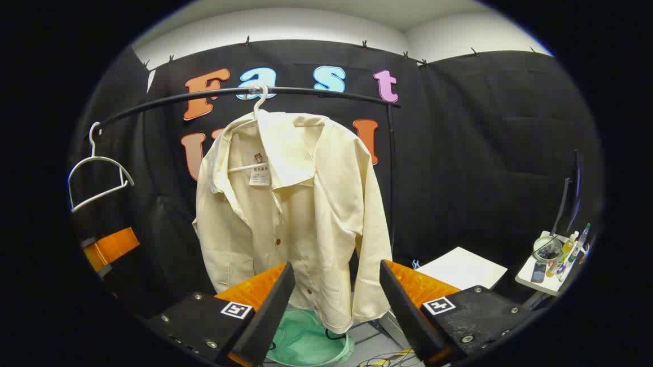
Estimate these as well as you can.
Estimate the distance from the camera to the black rail near (x=308, y=92). 37.5 centimetres
what depth is pixel (x=450, y=249) at 111.9 centimetres
Where along the depth axis is pixel (x=344, y=313), counting from the camera? 31.3 centimetres
Need the camera-distance difference: pixel (x=397, y=247) minus pixel (x=220, y=237). 83.7 centimetres
farther from camera: pixel (x=433, y=114) than pixel (x=247, y=210)? Reply YES or NO. YES
